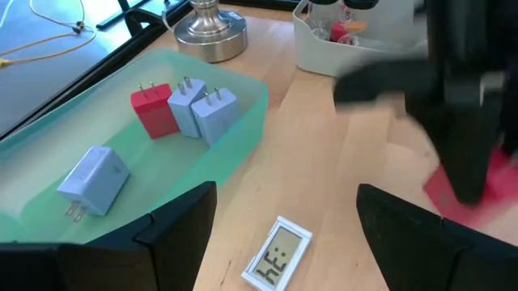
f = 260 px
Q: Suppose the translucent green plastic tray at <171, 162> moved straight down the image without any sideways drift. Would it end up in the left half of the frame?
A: yes
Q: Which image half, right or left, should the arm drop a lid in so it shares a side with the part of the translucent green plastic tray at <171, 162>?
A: left
